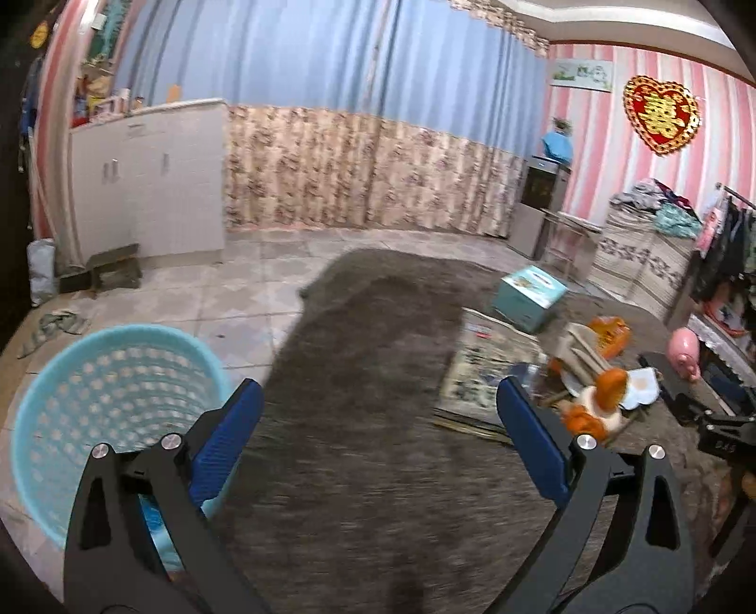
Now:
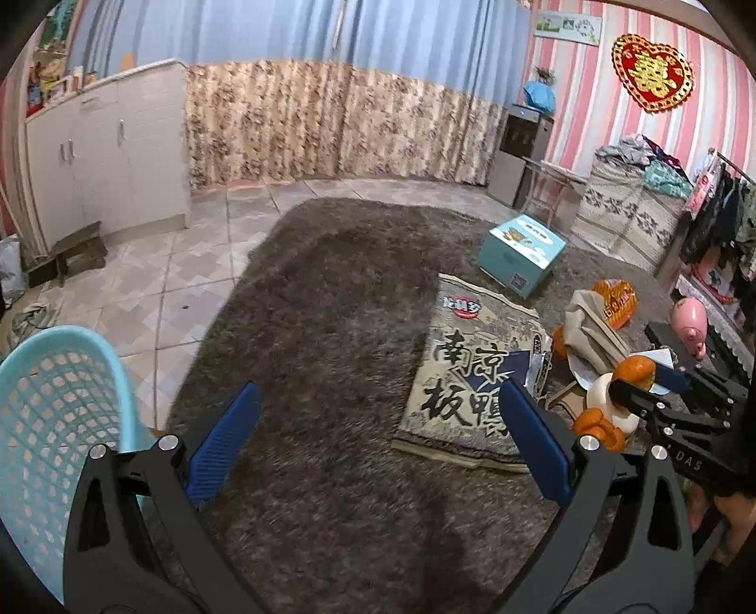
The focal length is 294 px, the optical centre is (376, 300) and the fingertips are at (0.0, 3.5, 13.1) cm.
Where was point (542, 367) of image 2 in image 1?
[537, 373]
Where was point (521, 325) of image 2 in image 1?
[524, 345]
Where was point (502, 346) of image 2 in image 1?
[509, 358]
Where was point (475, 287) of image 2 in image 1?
[490, 318]
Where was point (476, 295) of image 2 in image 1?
[490, 323]
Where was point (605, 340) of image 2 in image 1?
[590, 359]
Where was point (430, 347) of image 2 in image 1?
[457, 354]
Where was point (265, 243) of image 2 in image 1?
[319, 283]
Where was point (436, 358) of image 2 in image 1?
[461, 361]
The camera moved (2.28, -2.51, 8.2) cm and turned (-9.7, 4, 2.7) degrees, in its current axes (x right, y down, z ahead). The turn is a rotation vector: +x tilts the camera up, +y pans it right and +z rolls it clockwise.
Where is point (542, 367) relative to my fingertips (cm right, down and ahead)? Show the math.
Same point in image 1: (537, 373)
Lens distortion: noticeable, but triangulation still works here
Corrected for the turn = (537, 373) rotated by (9.7, -4, -2.7) degrees = (510, 314)
Parallax in y = 314 - 367 = -53 px
Pixels from centre = 314 - 300 = 14 px
Depth = (focal length · move down - pixels from centre · move ahead) / parallax = (294 · (-2.51) - 14 · 8.2) / (-53) = (-737.94 - 114.8) / (-53) = -852.74 / (-53) = 16.1 cm
Right of the camera ≈ 10.5 cm
Down from the camera ≈ 4.2 cm
From the fingertips = (right, down, depth) - fingertips = (10.5, 4.2, 16.1) - (0.0, 3.5, 13.1) = (10.5, 0.7, 3.0) cm
Would closing now pinch that exact spot? no
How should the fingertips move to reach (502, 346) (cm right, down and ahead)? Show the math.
Same point in image 1: (509, 358)
Lens distortion: small
Corrected for the turn = (509, 358) rotated by (9.7, -4, -2.7) degrees = (484, 301)
Parallax in y = 301 - 346 = -45 px
Pixels from centre = 301 - 300 = 1 px
Depth = (focal length · move down - pixels from centre · move ahead) / parallax = (294 · (-2.51) - 1 · 8.2) / (-45) = (-737.94 - 8.2) / (-45) = -746.14 / (-45) = 16.6 cm
Right of the camera ≈ 7.7 cm
Down from the camera ≈ 2.8 cm
From the fingertips = (right, down, depth) - fingertips = (7.7, 2.8, 16.6) - (0.0, 3.5, 13.1) = (7.7, -0.7, 3.5) cm
Would closing now pinch that exact spot? no
